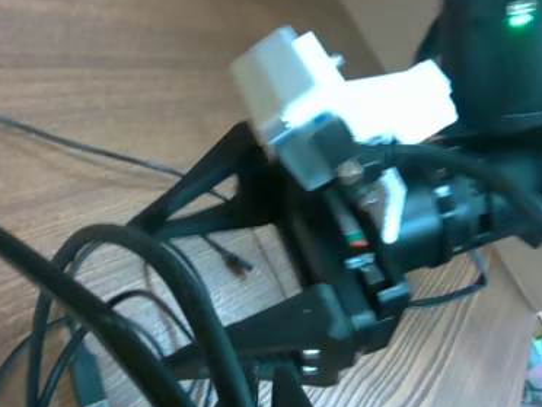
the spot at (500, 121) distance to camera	8 in.
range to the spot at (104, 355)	11 in.
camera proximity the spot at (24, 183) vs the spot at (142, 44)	The spot at (24, 183).
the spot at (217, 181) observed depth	9 in.
